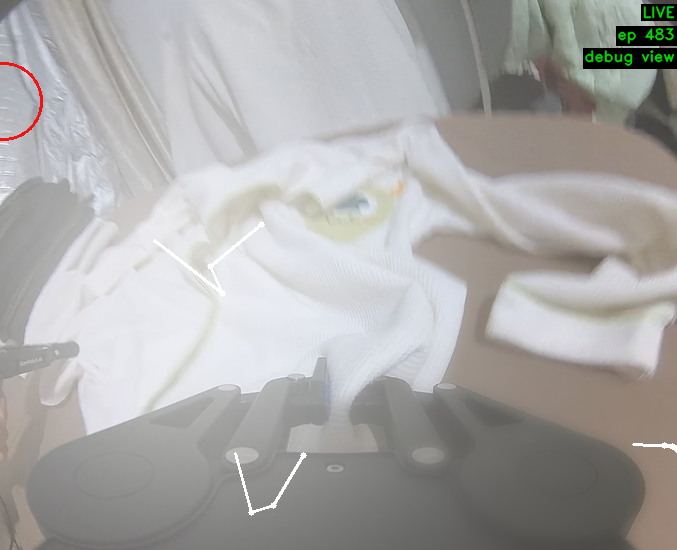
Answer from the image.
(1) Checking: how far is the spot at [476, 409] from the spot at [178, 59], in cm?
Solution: approx. 112.7 cm
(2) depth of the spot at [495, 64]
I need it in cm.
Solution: approx. 63.4 cm
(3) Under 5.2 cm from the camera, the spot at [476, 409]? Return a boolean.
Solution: false
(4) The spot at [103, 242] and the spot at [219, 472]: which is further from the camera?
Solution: the spot at [103, 242]
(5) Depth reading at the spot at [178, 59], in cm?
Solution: approx. 70.0 cm
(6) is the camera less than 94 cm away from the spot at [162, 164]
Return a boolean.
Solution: false
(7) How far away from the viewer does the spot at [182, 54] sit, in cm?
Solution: approx. 67.8 cm
